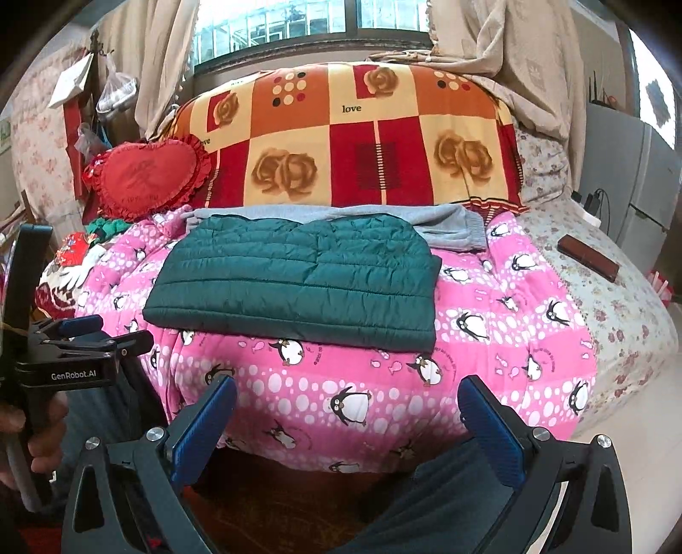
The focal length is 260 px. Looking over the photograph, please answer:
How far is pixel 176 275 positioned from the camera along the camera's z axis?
0.37m

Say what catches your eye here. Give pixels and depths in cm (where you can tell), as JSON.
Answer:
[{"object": "rose-patterned folded quilt", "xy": [350, 140], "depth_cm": 64.9}, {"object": "red heart cushion", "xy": [149, 179], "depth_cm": 60.7}, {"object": "dark brown case", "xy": [588, 255]}]

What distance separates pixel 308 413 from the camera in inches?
11.56

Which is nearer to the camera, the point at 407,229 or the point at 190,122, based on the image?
the point at 407,229

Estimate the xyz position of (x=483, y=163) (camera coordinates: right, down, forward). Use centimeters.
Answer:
(39.5, -38.4, 59.3)

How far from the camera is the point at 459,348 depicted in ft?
1.01

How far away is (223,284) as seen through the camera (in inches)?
13.54

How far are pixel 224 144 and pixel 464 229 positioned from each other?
30.36 inches

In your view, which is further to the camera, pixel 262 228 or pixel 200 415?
pixel 262 228

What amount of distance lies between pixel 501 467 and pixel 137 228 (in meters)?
0.87

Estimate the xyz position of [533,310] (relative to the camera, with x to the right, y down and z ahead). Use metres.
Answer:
(0.311, 0.015, 0.351)

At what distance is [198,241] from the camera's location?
45.4 cm

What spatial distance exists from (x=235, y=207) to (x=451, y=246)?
1.919 ft

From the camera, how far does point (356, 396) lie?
0.29 meters

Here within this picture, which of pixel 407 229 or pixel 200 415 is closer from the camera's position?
pixel 200 415

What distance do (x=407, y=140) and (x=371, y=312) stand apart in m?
0.57

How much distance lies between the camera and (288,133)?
0.66 meters

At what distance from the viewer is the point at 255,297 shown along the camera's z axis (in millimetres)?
327
